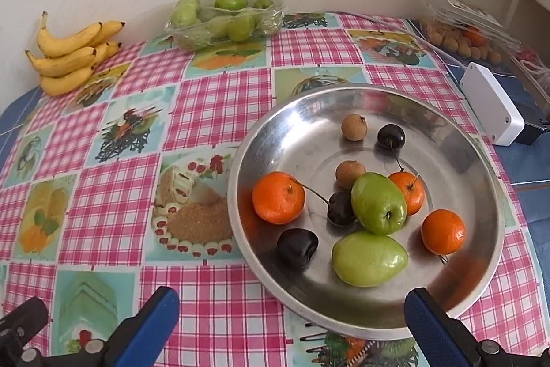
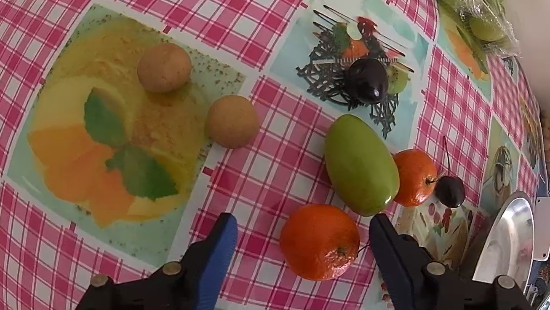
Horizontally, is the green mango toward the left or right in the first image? right
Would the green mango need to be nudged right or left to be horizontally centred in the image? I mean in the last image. left
